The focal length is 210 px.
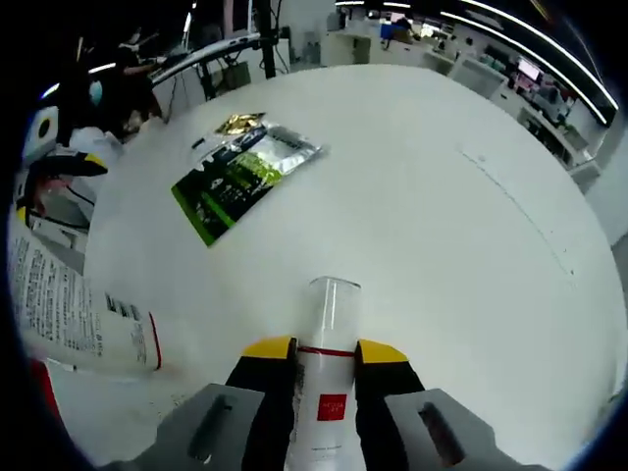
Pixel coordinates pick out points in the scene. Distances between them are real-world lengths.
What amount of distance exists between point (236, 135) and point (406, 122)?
245 mm

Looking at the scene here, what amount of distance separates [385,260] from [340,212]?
5.4 cm

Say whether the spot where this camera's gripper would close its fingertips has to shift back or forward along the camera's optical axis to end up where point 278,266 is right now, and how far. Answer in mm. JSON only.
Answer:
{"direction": "forward", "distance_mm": 19}

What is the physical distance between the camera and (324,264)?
5.82 inches

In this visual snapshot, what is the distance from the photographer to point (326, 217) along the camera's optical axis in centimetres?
16.8

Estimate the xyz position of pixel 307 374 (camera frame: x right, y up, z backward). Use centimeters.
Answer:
(-0.9, -6.2, -8.6)

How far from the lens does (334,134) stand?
0.228 meters

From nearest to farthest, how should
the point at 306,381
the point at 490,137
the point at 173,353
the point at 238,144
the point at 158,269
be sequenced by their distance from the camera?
the point at 306,381
the point at 173,353
the point at 158,269
the point at 238,144
the point at 490,137

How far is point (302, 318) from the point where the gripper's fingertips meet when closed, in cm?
2.8

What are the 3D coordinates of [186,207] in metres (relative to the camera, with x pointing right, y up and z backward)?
(-0.144, 0.038, -0.175)

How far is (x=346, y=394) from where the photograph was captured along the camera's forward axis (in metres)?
0.084

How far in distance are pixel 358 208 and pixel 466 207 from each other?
0.385 ft

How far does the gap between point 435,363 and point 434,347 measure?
12 mm

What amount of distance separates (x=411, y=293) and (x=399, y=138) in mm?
197

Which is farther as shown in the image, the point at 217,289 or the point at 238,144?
the point at 238,144

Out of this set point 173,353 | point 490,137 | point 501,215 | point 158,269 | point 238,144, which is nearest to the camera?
point 173,353

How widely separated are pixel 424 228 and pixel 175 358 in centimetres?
23.0

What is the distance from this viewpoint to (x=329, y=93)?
305mm

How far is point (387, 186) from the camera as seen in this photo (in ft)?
0.607

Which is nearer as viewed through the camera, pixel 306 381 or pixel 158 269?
pixel 306 381

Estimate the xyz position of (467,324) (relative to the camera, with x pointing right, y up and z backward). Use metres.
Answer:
(0.107, -0.060, -0.123)

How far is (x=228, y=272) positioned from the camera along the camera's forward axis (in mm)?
144

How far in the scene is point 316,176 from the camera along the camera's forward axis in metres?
0.190

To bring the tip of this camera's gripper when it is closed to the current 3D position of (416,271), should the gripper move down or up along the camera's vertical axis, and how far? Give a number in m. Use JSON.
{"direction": "up", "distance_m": 0.035}

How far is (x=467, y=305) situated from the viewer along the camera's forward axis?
0.130 meters

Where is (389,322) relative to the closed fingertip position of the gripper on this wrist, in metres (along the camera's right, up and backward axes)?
(0.030, 0.004, 0.000)

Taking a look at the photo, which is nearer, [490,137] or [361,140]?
[361,140]
